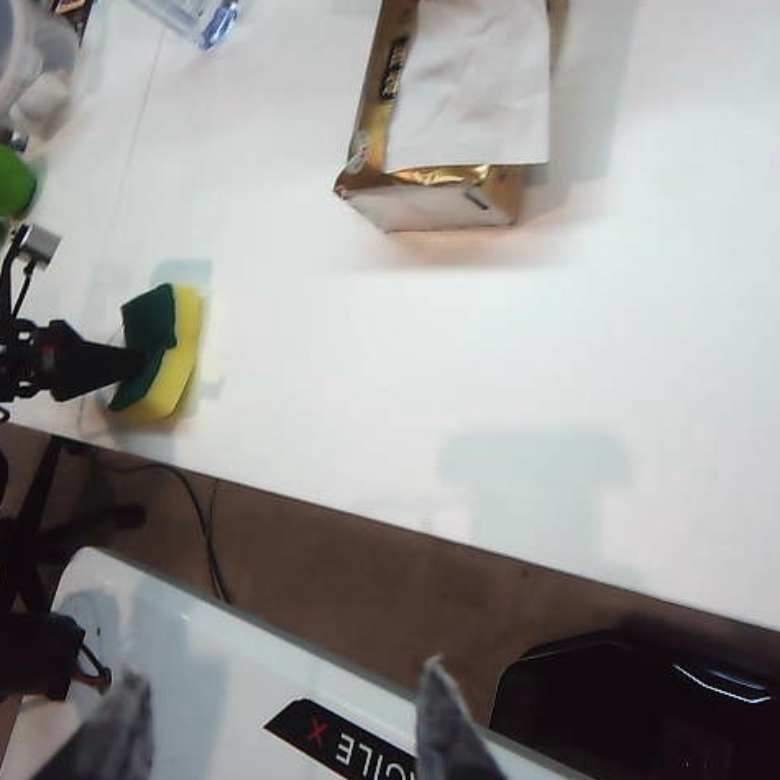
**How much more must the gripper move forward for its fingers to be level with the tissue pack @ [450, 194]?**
about 0.328 m

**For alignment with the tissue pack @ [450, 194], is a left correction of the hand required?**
no

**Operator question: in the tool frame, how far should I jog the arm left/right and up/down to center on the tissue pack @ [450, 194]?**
0.050 m right / 0.039 m down

